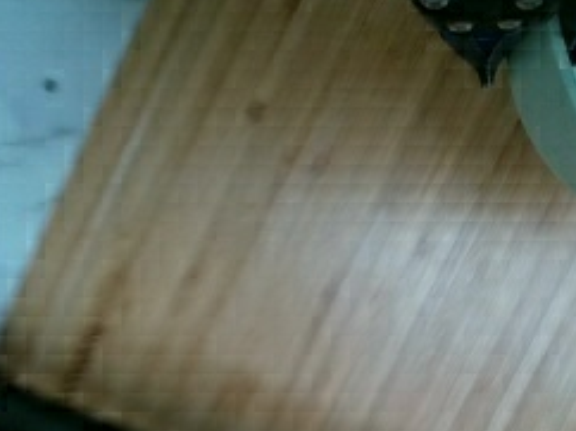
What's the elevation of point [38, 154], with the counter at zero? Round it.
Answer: 0.00m.
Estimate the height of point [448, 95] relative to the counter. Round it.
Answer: 0.02m.
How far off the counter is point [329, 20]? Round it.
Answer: 0.02m.
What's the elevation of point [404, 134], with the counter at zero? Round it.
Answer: 0.02m.
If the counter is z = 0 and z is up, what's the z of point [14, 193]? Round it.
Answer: 0.00m.
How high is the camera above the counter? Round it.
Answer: 0.35m.
